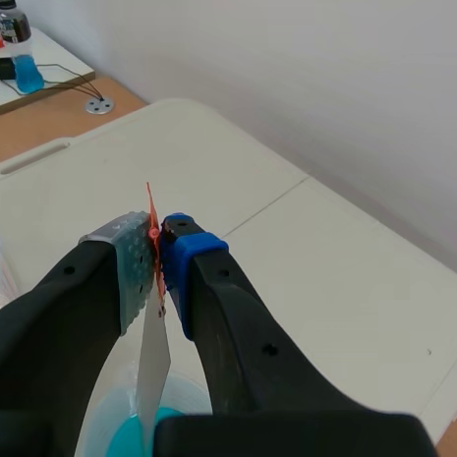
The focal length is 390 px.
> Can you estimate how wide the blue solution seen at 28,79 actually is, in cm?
5.9 cm.
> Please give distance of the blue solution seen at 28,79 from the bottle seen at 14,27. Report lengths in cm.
14.0 cm.
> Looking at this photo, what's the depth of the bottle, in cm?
87.0 cm.
